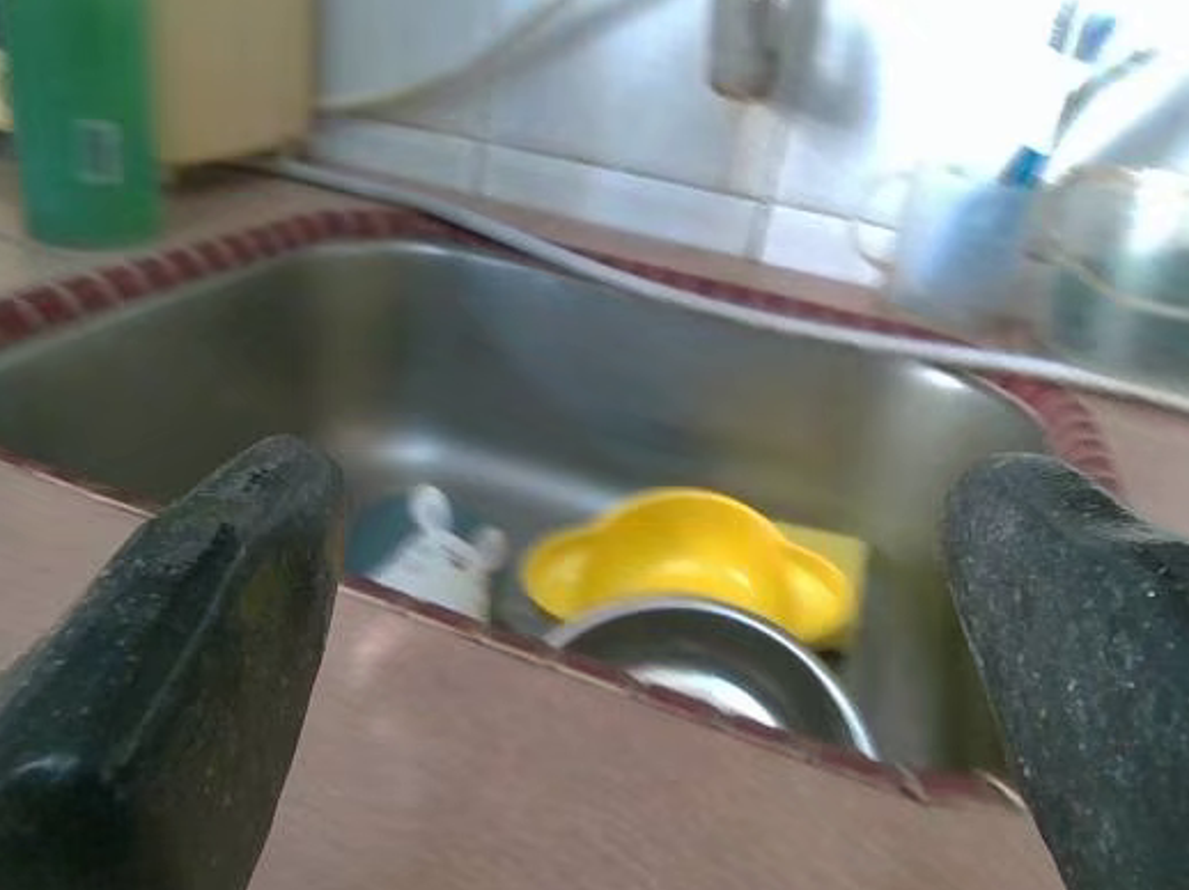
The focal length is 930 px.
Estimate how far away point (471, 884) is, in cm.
15.7
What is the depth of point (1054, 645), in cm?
7.9
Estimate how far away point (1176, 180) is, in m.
0.49
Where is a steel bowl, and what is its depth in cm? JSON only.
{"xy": [705, 650], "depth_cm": 39.1}
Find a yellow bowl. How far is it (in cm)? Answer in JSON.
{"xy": [673, 540], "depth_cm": 46.1}
